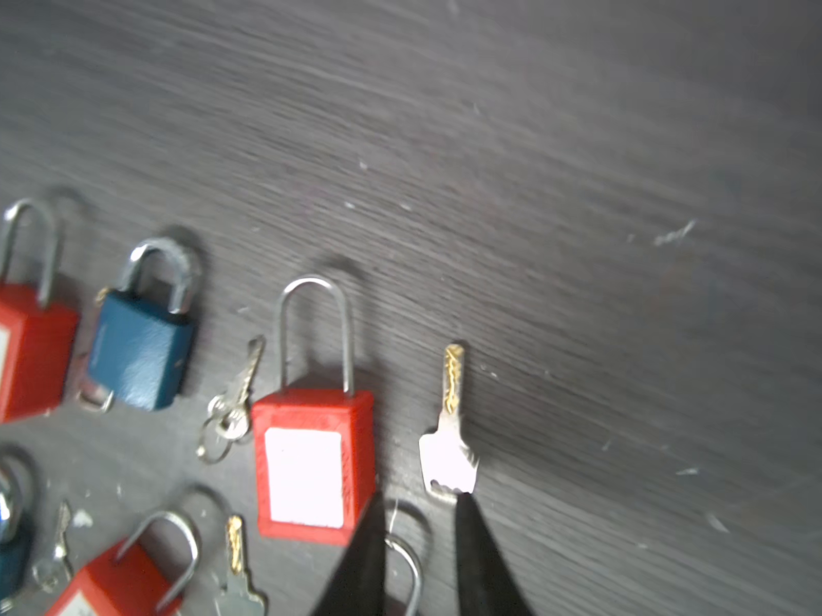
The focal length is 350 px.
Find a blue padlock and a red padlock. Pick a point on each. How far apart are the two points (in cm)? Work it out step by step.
Blue padlock: pixel (142, 343), depth ≈ 13.4 cm
Red padlock: pixel (313, 426), depth ≈ 11.6 cm
Gap in the image plane ≈ 7.6 cm
Depth gap = 13.4 - 11.6 = 1.8 cm
Total distance = sqrt(gap in the image plane^2 + depth gap^2) = sqrt(7.6^2 + 1.8^2) = 7.8 cm
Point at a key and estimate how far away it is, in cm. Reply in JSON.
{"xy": [450, 463], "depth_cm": 12.5}
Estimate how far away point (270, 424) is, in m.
0.12
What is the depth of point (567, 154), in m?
0.12
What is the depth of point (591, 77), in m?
0.11
